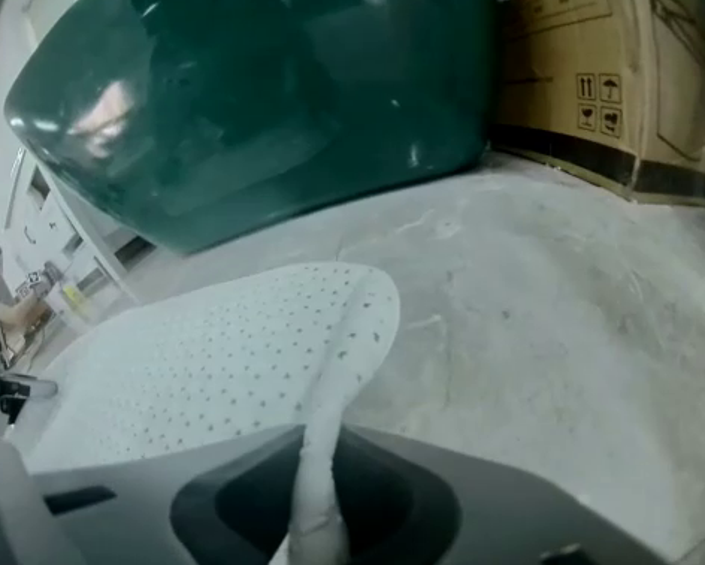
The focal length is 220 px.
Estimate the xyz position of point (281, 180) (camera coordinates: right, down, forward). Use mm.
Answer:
(-115, -177, 361)

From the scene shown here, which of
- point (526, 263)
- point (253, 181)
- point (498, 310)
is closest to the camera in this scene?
point (498, 310)

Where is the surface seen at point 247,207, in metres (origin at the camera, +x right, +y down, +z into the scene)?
(-0.191, -0.145, 0.387)

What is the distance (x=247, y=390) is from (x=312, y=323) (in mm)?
63

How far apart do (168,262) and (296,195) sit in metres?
0.450

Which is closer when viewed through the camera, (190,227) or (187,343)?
(187,343)

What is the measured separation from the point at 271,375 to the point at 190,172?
398mm

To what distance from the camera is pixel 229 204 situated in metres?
0.379

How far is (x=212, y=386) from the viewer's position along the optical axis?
0.125m

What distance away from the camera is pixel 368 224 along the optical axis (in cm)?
30.5

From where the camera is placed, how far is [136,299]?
0.373m

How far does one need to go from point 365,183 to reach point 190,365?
1.207 feet

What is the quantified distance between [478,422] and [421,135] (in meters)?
0.384

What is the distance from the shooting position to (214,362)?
138 millimetres

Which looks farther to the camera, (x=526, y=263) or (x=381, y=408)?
(x=526, y=263)

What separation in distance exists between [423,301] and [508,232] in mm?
138

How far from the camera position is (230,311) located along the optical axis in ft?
0.604

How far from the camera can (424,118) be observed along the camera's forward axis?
0.313 meters

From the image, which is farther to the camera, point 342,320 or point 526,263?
point 526,263

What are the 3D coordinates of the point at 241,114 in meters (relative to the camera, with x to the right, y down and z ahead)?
(-0.153, -0.256, 0.276)

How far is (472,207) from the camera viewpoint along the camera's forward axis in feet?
0.925

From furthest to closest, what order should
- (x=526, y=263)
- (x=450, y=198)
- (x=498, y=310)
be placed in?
(x=450, y=198) > (x=526, y=263) > (x=498, y=310)

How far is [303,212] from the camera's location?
41.9 cm
